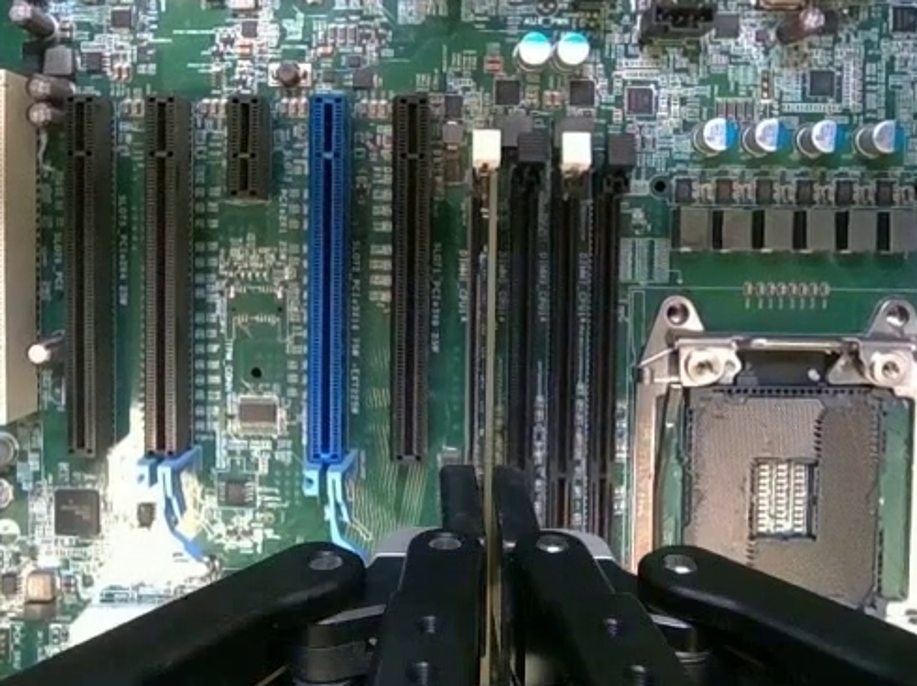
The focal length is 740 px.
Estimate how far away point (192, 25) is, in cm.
18.9
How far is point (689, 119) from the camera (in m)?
0.19
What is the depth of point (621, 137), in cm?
16.9
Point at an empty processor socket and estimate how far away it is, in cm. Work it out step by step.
Position in the image: (786, 463)
Endpoints: (689, 491), (879, 498)
Size in pixels = sqrt((879 - 689)^2 + (498 - 491)^2) = 190 px
True size: about 4.8 cm
Depth = focal length * true size / size in pixels = 740 * 4.8 / 190 = 18.7 cm
